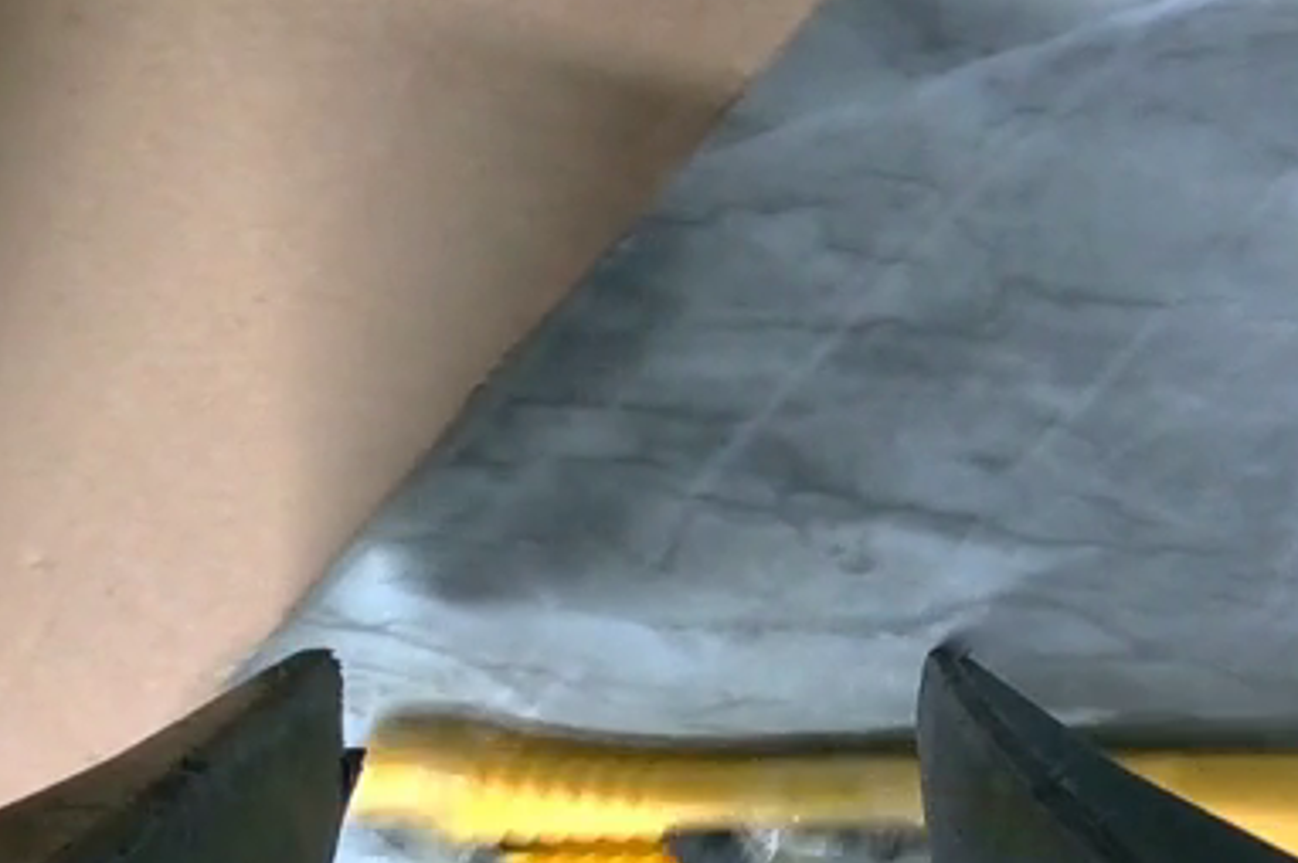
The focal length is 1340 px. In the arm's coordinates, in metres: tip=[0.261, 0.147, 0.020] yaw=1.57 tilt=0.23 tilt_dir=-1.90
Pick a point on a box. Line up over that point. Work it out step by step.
Box: pixel (93, 113)
Spot straight below the gripper: (644, 630)
Error right in the picture ≈ -0.043 m
Error up in the picture ≈ 0.065 m
Picture right, in the arm's axes = (cos(yaw), sin(yaw)) = (cos(1.57), sin(1.57)) = (0.001, 1.000)
Picture up, in the arm's axes = (-sin(yaw), cos(yaw)) = (-1.000, 0.001)
Move = error right · picture right + error up · picture up = -0.043 · (0.001, 1.000) + 0.065 · (-1.000, 0.001) = (-0.065, -0.043) m
Target = tip + move = (0.261, 0.147) + (-0.065, -0.043) = (0.196, 0.104) m
Length of the move = √((-0.065)² + (-0.043)²) = 0.078 m
Lined up before the move (within 0.02 m)? 0.078 ≥ 0.02, so no
